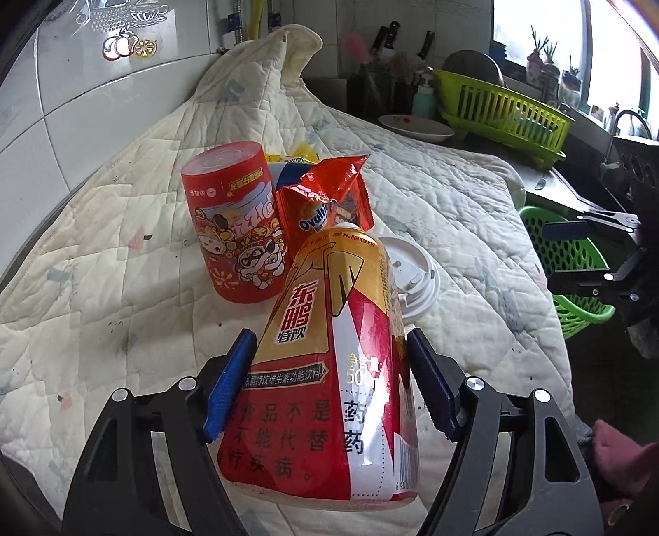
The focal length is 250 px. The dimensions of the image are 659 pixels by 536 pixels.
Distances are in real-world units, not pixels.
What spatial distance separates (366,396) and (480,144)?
0.703 metres

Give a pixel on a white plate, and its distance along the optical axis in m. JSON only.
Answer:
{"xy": [415, 126], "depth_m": 0.559}

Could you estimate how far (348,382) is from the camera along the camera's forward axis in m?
0.071

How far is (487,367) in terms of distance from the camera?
15.5cm

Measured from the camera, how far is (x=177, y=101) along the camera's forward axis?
0.284 metres

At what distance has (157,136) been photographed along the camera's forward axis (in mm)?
249

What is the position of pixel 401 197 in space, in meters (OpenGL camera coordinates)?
(0.090, 0.088, -0.309)

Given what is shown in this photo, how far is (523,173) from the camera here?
43.1 centimetres

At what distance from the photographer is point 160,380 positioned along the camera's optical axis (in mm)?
149

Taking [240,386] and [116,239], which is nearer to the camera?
[240,386]

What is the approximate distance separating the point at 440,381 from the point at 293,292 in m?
0.073

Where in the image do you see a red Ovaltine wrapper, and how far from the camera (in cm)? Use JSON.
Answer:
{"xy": [325, 197], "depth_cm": 18.4}

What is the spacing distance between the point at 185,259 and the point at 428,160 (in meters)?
0.402

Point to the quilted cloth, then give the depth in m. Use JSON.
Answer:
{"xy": [432, 197], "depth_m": 0.311}

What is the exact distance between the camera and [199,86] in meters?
0.299

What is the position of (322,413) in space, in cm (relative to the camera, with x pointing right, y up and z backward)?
(-0.3, -4.3, -6.5)

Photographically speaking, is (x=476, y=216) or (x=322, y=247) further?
(x=476, y=216)

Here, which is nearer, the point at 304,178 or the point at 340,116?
the point at 304,178

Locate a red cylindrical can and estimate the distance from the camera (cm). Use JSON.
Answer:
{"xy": [234, 222], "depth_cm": 14.5}

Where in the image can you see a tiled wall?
(82, 102)

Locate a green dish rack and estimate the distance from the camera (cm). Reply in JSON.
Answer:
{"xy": [507, 115], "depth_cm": 43.6}

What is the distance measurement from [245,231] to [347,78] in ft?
2.213

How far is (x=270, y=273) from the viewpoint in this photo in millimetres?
180
